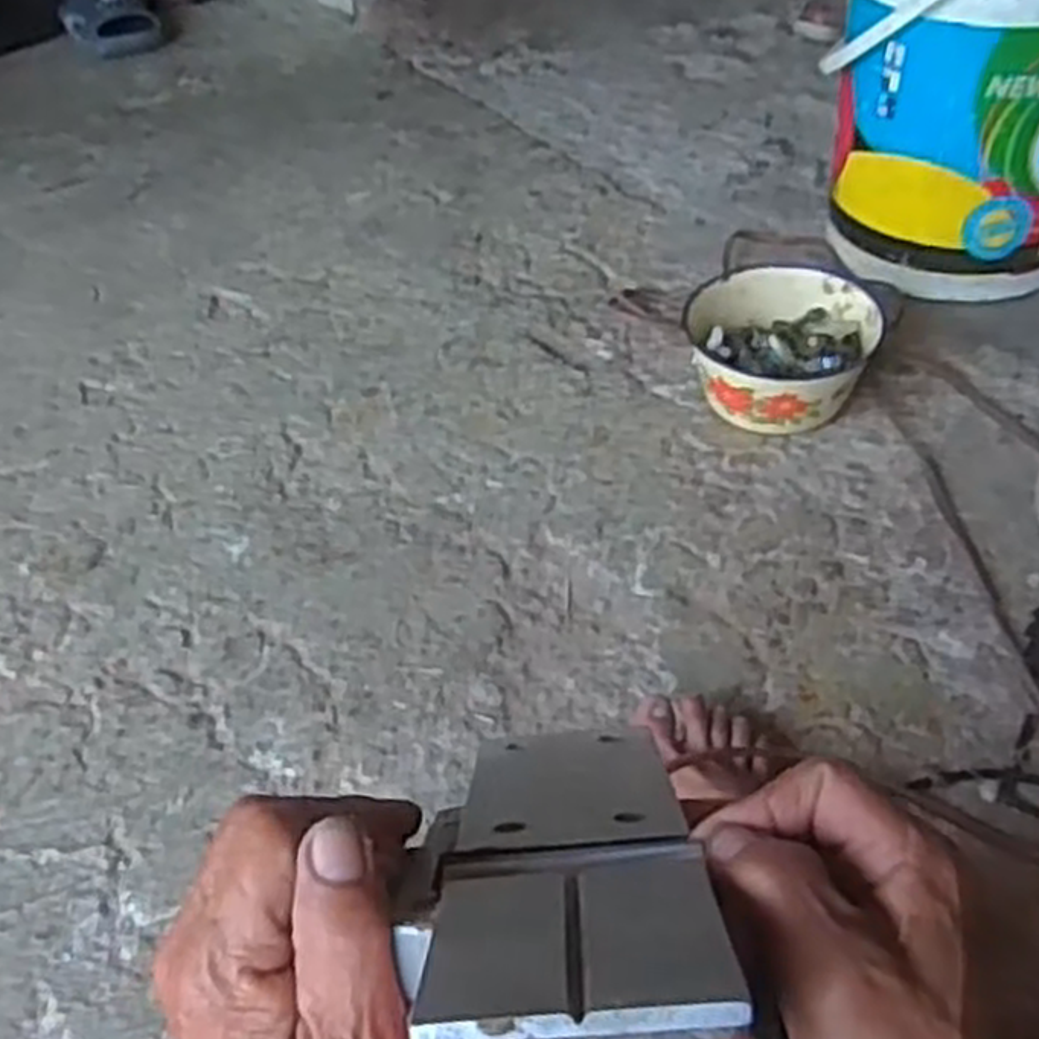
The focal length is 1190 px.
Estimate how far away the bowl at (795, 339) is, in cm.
118.0
